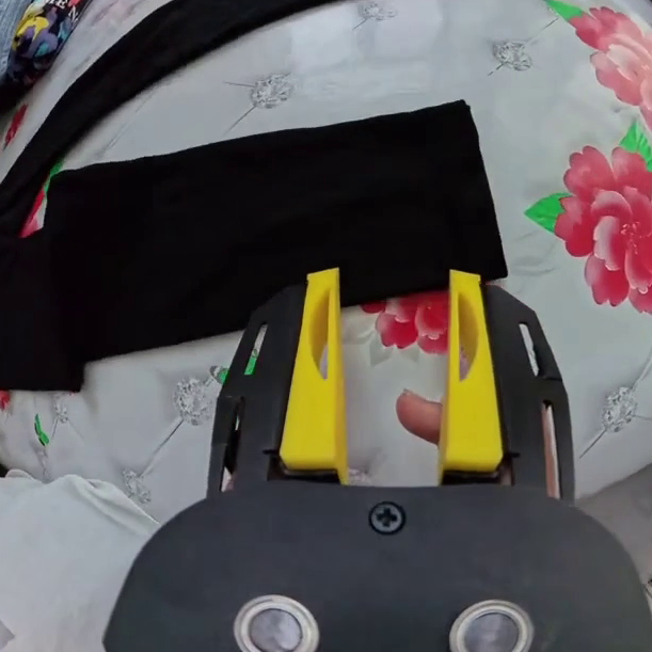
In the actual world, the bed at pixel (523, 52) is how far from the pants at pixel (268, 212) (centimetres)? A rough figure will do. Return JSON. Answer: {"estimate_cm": 29}
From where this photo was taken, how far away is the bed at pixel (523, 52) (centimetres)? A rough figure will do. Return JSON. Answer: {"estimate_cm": 16}
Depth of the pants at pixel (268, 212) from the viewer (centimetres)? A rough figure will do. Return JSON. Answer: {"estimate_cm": 22}
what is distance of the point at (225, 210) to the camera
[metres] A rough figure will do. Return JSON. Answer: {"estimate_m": 0.23}
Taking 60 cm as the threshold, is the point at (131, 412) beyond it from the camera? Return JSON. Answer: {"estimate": false}
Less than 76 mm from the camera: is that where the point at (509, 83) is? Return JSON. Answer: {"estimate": false}
